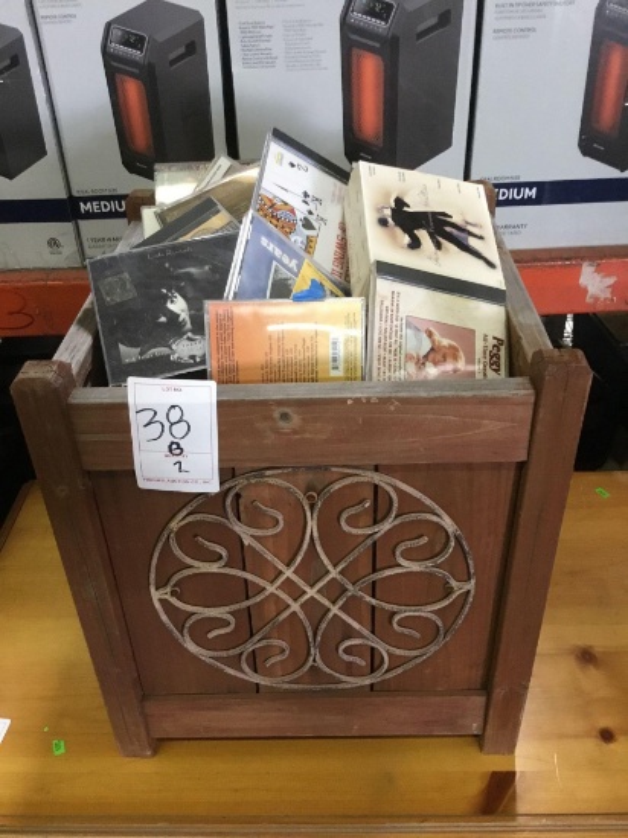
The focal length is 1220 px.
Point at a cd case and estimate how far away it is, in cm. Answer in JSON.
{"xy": [285, 340], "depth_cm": 105.9}
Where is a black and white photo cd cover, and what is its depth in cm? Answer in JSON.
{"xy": [159, 305], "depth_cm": 111.1}
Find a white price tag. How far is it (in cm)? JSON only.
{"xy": [174, 434], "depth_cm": 101.4}
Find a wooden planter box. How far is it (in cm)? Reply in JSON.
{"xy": [314, 549], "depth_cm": 109.2}
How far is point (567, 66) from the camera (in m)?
1.35
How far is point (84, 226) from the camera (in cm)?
146.8
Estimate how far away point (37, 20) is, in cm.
133.0
